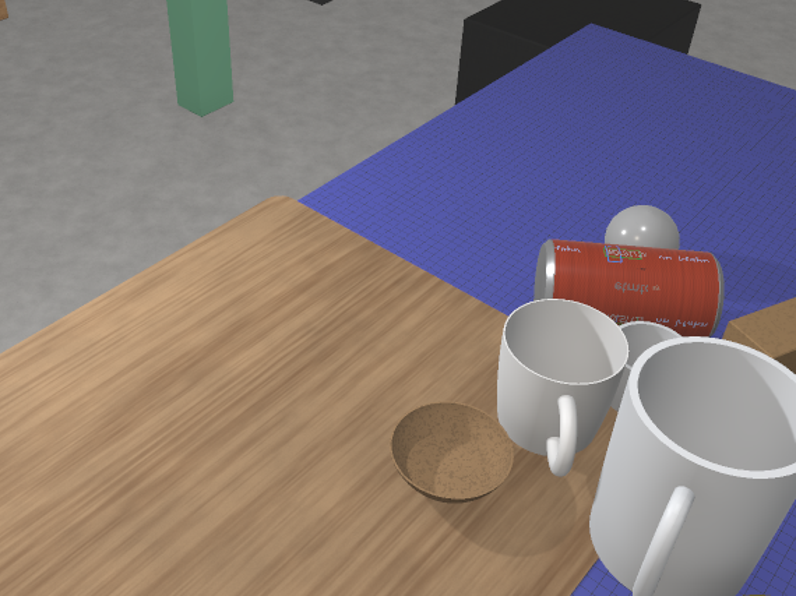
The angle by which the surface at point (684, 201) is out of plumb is 90°.
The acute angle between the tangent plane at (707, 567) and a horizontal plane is 89°.
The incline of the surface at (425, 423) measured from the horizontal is 56°.
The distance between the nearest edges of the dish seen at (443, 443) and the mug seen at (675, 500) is 5 centimeters.
